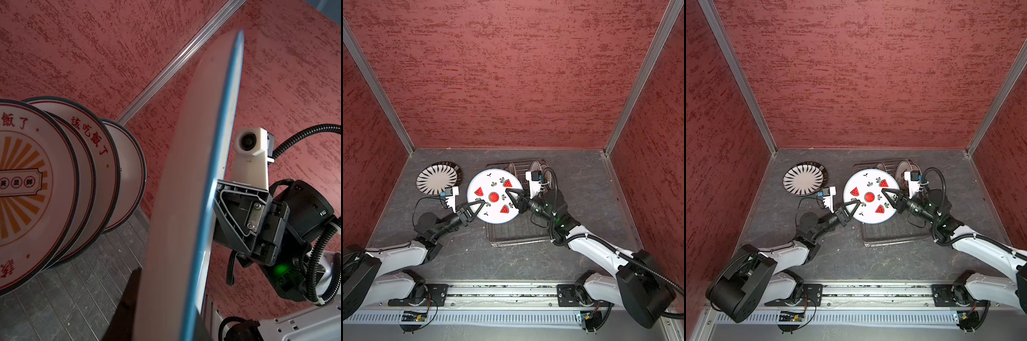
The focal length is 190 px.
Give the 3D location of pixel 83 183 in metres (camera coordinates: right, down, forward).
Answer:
(-0.097, 0.013, 0.205)

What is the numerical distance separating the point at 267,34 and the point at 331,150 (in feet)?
1.515

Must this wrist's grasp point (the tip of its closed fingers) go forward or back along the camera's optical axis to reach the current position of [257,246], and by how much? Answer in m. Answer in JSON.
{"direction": "forward", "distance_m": 0.098}

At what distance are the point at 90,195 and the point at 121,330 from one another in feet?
0.552

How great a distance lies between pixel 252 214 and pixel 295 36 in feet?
2.734

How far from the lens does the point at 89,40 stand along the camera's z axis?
0.506 m

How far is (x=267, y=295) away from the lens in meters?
0.694

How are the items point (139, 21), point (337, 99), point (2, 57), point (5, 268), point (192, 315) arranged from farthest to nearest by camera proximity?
1. point (337, 99)
2. point (139, 21)
3. point (2, 57)
4. point (5, 268)
5. point (192, 315)

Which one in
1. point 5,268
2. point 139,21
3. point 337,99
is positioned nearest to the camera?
point 5,268

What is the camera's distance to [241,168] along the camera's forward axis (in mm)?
254

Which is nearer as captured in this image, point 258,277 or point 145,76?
point 258,277

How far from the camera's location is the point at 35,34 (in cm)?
41.3

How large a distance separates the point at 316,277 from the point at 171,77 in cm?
78.7

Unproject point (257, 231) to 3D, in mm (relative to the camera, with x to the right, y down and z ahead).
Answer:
(81, 54, 187)

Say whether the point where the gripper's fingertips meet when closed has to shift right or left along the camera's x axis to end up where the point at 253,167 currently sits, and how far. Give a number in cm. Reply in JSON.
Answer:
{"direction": "right", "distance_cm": 11.0}

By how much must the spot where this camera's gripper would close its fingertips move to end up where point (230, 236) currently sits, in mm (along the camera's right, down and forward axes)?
(65, 9, 95)

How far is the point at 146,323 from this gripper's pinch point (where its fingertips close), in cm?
3.9

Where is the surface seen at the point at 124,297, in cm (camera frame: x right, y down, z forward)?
(-1.8, 4.6, 7.3)

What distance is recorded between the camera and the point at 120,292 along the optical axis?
14.67 inches

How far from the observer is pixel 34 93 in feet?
1.678

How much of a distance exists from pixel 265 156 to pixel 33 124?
265 millimetres

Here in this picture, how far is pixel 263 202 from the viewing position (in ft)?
0.613

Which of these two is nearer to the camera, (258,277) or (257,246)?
(257,246)

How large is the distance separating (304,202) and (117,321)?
0.910 ft

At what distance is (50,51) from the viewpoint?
45.9cm

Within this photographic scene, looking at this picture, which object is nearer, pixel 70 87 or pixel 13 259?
pixel 13 259

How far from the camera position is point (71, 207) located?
7.13 inches
